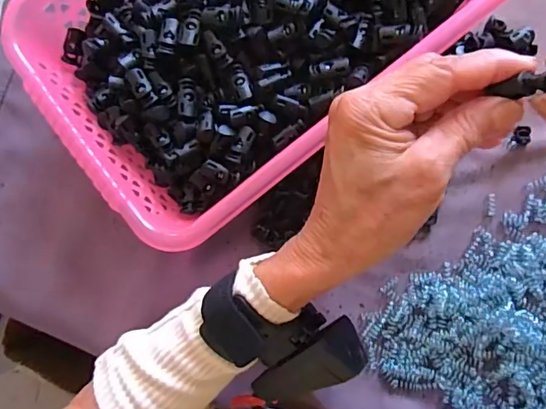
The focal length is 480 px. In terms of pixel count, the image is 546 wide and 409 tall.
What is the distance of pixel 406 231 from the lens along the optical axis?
21.8 cm

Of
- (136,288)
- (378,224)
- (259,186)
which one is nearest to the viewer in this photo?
(378,224)

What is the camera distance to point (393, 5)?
1.089 feet

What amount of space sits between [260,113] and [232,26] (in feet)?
0.201

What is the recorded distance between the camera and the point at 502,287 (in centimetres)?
34.9

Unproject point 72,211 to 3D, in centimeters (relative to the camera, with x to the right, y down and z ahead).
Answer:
(-17.1, 0.7, 41.1)

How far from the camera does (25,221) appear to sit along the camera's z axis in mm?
417

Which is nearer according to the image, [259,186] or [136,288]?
[259,186]

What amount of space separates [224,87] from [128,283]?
0.584ft

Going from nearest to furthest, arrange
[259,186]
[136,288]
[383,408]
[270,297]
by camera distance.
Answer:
[270,297] < [259,186] < [383,408] < [136,288]

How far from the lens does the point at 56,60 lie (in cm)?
37.3

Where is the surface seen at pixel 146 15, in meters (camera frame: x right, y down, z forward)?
(-0.088, -0.131, 0.343)

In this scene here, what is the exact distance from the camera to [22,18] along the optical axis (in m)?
0.350

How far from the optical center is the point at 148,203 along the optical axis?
0.346m

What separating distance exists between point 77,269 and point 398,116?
1.029 feet

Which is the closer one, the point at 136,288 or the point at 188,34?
the point at 188,34

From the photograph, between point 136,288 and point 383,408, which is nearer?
point 383,408

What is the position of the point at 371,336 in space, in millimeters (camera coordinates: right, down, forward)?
(76, 103, 369)

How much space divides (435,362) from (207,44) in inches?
11.27

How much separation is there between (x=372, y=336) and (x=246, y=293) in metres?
0.162

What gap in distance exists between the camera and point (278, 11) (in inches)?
13.68

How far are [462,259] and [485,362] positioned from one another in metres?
0.078

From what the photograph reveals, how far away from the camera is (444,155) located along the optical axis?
209mm
